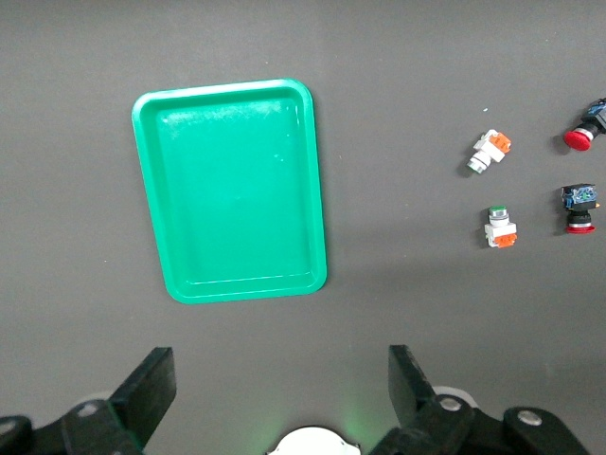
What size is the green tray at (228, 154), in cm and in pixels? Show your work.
Actual span ≈ 33.0 cm
Edges: (220, 85), (239, 299)
Span in pixels = √((239 - 220)² + (299 - 85)²) = 215 px
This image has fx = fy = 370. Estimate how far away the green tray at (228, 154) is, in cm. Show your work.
Depth = focal length × actual span / span in pixels = 370 × 33.0 / 215 = 56.8 cm
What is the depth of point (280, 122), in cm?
55.7
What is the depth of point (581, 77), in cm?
54.4
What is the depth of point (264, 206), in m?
0.59
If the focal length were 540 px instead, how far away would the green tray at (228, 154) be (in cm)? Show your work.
Depth = focal length × actual span / span in pixels = 540 × 33.0 / 215 = 82.9 cm
